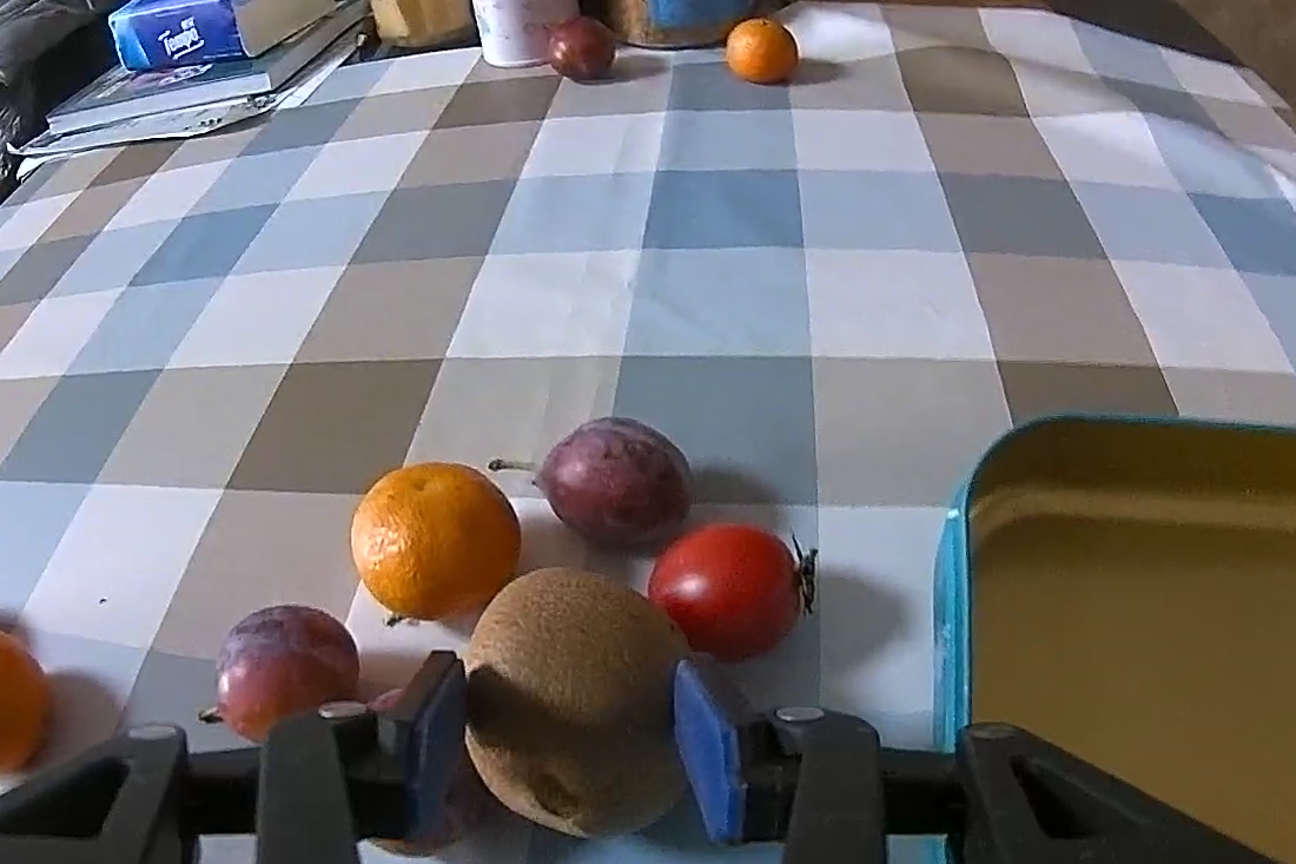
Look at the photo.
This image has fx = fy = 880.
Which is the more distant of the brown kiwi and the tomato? the tomato
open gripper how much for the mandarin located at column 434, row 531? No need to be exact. 4 centimetres
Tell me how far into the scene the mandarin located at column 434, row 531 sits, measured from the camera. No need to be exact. 21 centimetres
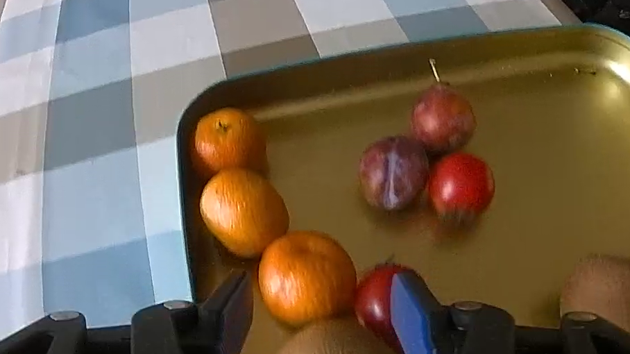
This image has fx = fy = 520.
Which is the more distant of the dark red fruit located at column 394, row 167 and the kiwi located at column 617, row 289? the dark red fruit
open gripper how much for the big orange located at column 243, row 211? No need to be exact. 4 centimetres
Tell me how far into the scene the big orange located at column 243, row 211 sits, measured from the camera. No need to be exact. 23 centimetres
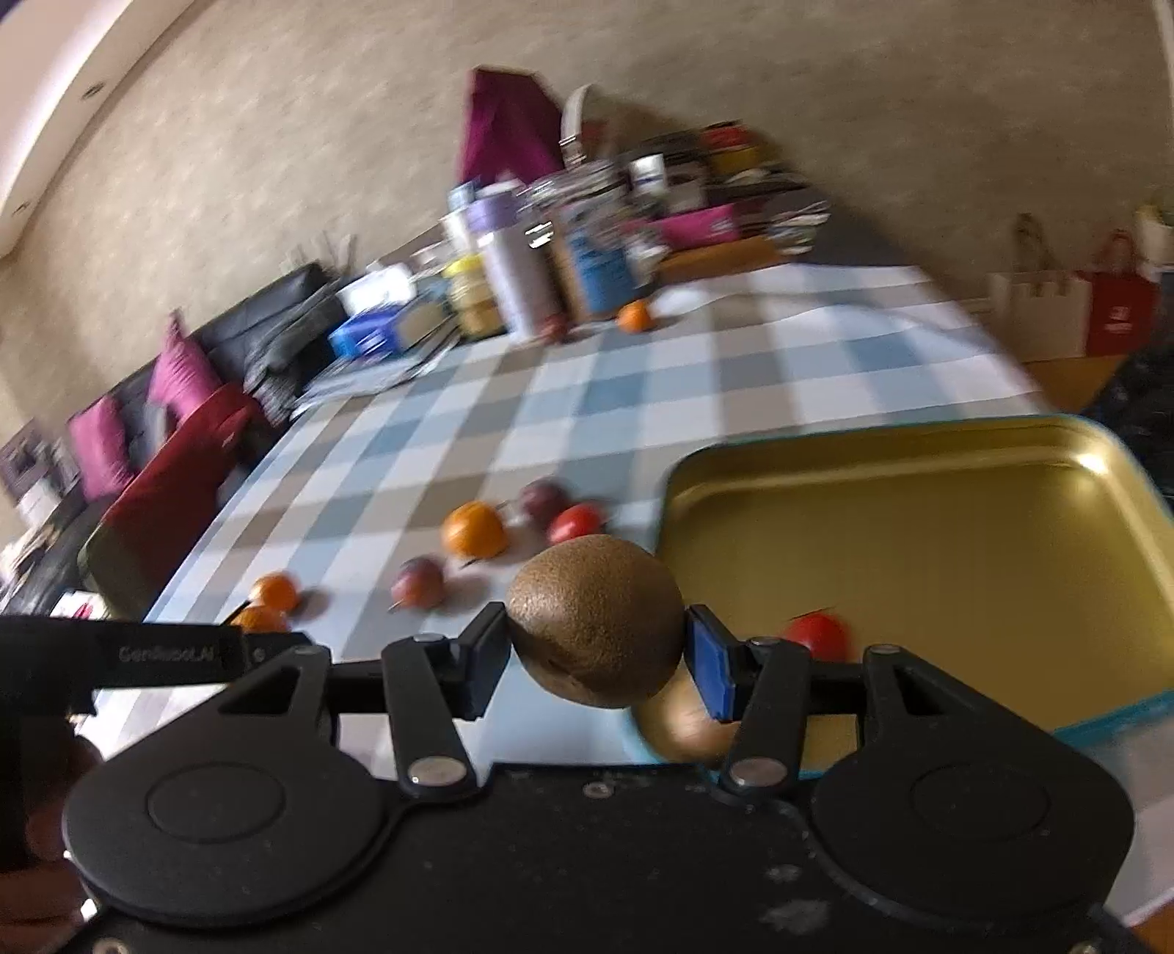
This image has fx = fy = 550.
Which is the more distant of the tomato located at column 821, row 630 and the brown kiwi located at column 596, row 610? the tomato
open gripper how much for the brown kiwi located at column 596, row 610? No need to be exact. 4 centimetres
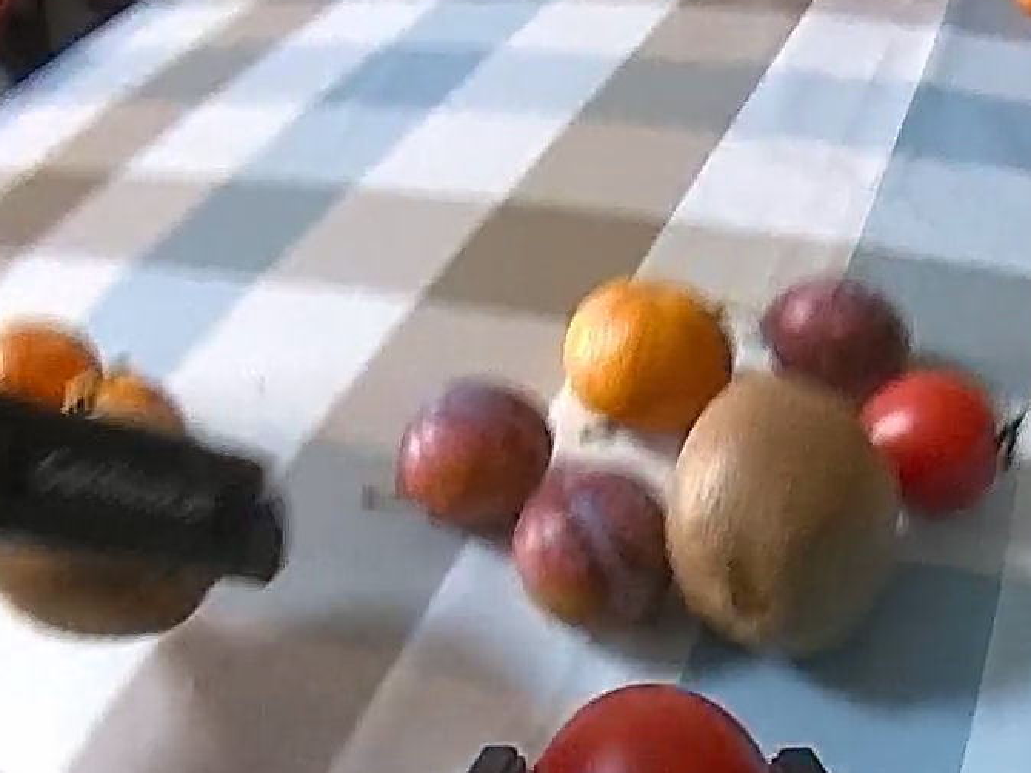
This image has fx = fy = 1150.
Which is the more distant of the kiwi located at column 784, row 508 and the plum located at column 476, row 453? the plum
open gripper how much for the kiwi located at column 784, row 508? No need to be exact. 5 centimetres
